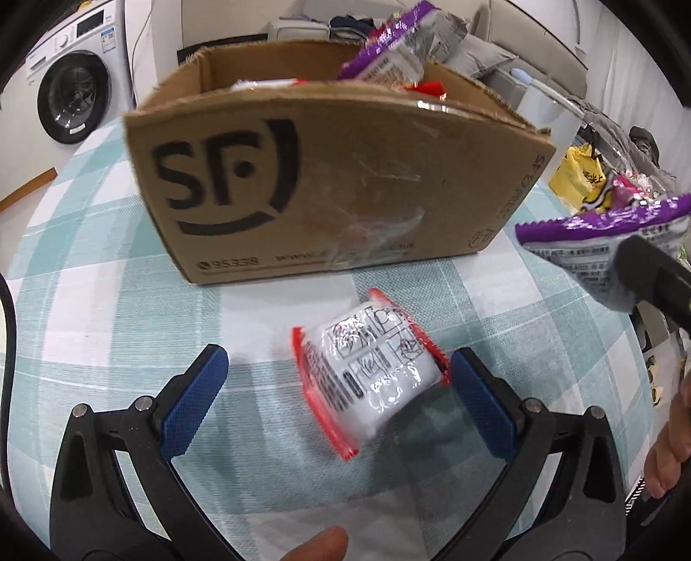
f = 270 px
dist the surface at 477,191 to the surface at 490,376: 9.6 cm
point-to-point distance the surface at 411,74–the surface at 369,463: 23.8 cm
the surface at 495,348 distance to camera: 16.0 cm
